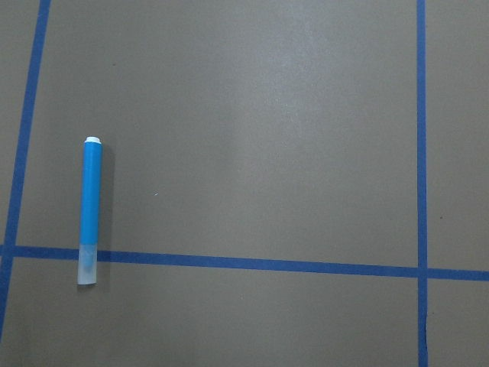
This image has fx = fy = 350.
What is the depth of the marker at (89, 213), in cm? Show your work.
Actual size ≈ 13.2 cm
Opposite edges: (86, 283), (93, 137)
Size in pixels = √((93 - 86)² + (283 - 137)²) = 146 px
Distance from the camera = focal length × actual size / size in pixels = 350 × 13.2 / 146 = 31.6 cm
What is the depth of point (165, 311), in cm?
32.1
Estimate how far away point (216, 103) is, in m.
0.35
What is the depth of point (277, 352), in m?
0.33
